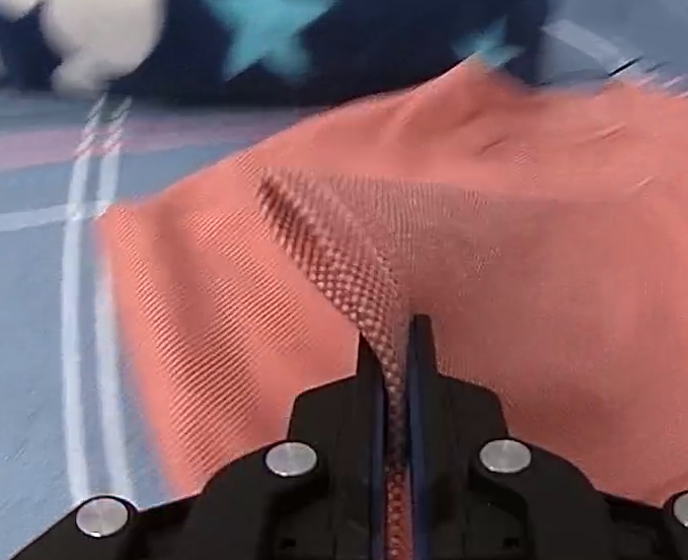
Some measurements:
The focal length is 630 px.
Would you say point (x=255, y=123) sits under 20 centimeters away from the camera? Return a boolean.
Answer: False
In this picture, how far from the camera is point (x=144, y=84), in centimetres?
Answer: 27.9 centimeters
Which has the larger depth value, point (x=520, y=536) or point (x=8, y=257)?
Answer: Point (x=8, y=257)
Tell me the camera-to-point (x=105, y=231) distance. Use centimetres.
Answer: 21.7 centimeters
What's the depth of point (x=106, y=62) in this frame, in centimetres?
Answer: 27.0 centimeters
